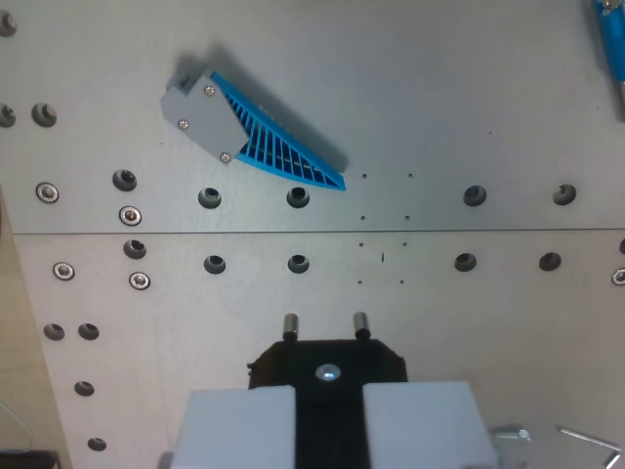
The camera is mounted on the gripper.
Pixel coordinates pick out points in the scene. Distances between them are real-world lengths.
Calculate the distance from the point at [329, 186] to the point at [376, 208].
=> 2.4in
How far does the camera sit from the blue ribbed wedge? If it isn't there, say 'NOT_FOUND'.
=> 16.8in
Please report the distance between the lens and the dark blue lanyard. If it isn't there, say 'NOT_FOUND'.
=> NOT_FOUND
